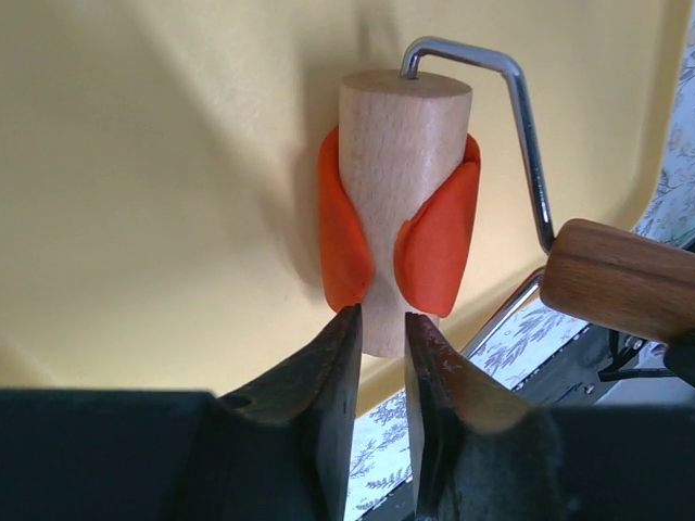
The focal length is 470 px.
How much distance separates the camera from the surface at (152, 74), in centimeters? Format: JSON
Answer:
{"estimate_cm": 13.0}
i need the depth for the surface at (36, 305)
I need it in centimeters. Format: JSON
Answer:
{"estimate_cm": 14.7}
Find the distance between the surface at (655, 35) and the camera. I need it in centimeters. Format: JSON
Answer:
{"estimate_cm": 21.6}
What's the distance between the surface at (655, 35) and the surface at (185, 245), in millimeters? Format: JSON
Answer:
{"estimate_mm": 237}
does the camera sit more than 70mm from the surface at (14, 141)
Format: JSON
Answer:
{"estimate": true}
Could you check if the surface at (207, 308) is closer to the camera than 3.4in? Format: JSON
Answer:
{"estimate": false}
